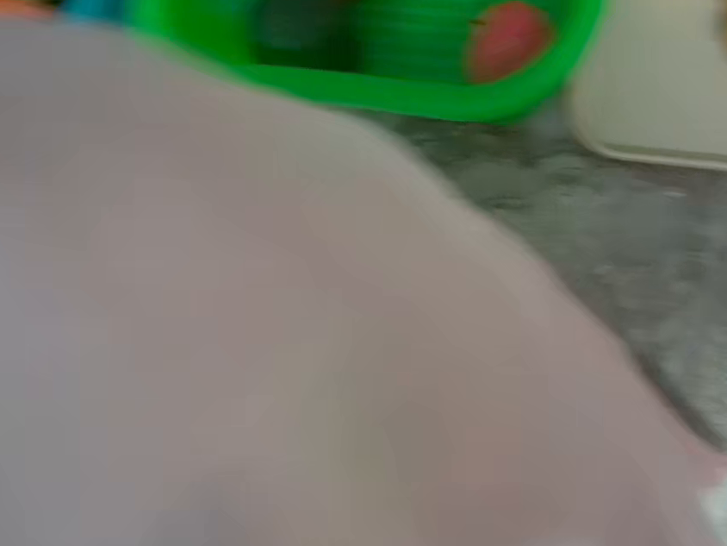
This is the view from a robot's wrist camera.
Query: Tell me the distance from the viewpoint to the spot at (332,67). Measure in centimeters. Round it. Answer in a sentence.
Result: It's 37 cm away.
Query: distance from camera to the spot at (450,127) (centimeters)? Round it. Answer in a sentence.
Result: It's 36 cm away.
Query: Tell me the distance between the camera and the spot at (519,160). Measure in centimeters. Round it. Tell me briefly.
Result: 34 cm, roughly.
Query: distance camera the spot at (692,396)
Measure in centimeters. Round it. Tell me briefly.
Result: About 28 cm.
Query: I'd like to know the distance between the spot at (692,396) and the spot at (717,166). Measure in centimeters. Round it. Tell me briefly.
Result: Approximately 12 cm.
Query: How much distance separates the camera from the spot at (717,166) (centimeters)? Round it. Tell me briefly.
Result: 28 cm or so.
Query: How far away does the spot at (458,129) sit from the point where this was shot (centimeters)? Round it. Tell me briefly.
Result: Around 36 cm.
